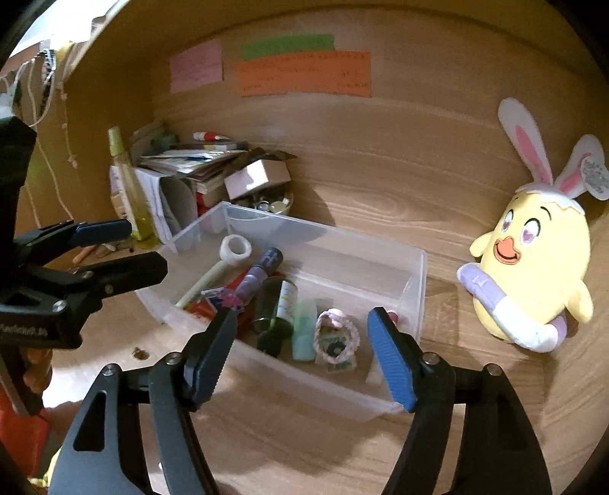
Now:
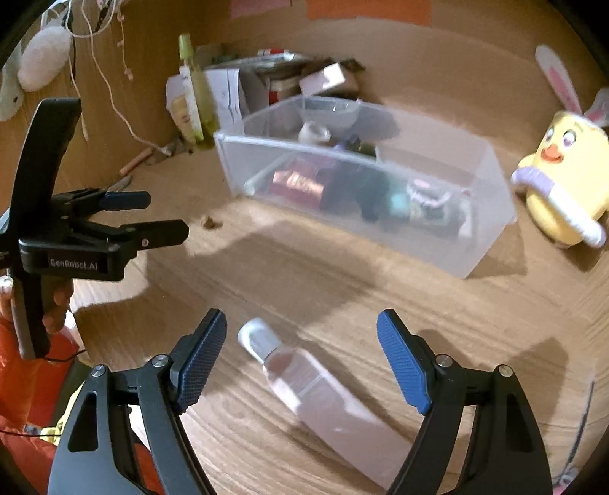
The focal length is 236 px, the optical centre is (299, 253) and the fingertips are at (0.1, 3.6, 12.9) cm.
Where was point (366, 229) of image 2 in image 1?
[271, 369]
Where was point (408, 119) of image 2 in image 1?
[331, 230]
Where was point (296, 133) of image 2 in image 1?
[218, 247]
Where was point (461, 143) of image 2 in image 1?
[389, 255]
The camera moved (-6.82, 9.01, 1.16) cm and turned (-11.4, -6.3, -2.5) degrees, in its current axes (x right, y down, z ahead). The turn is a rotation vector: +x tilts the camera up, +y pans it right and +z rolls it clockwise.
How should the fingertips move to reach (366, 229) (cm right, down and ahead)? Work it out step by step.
Match in image 1: (271, 369)
Lens distortion: too large to triangulate
Depth by eye: about 19.1 cm
Right of the camera = (x - centre x) * depth / focal length = (366 - 299) * 19.1 / 236 = 5.4 cm
Down from the camera = (y - centre y) * depth / focal length = (229 - 253) * 19.1 / 236 = -1.9 cm
Offset = (right, down, depth) - fingertips = (5.4, -1.9, 19.1) - (0.1, 3.6, 12.9) = (5.3, -5.5, 6.2) cm
Between the fingers? no
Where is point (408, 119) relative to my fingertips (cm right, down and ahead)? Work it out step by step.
Match in image 1: (331, 230)
Lens distortion: too large to triangulate
Depth by eye: about 22.5 cm
Right of the camera: about 12.9 cm
Down from the camera: about -15.8 cm
Offset = (right, down, depth) - fingertips = (12.9, -15.8, 22.5) - (0.1, 3.6, 12.9) = (12.8, -19.4, 9.6) cm
Between the fingers? no
